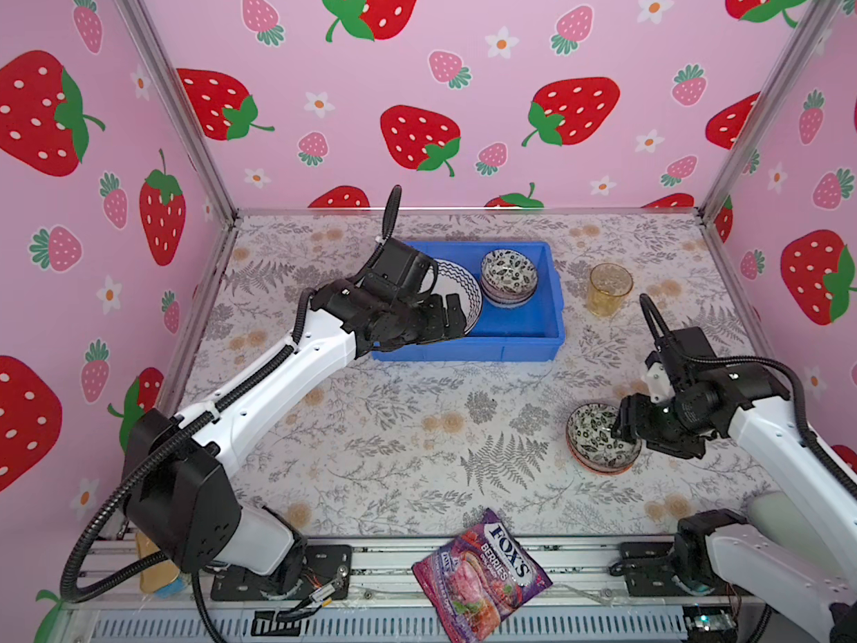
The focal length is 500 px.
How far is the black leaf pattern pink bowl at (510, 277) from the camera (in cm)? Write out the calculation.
Edges: (481, 277), (539, 277)
True span ~ 11.8 cm
Apparent span = 539 - 481 = 58 px
Distance = focal length * true span / apparent span = 500 * 11.8 / 58 = 101.7 cm
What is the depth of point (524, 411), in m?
0.921
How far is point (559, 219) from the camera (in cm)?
123.2
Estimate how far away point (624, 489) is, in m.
0.835
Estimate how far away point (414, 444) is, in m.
0.883
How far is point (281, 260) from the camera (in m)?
1.148
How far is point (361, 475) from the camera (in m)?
0.852
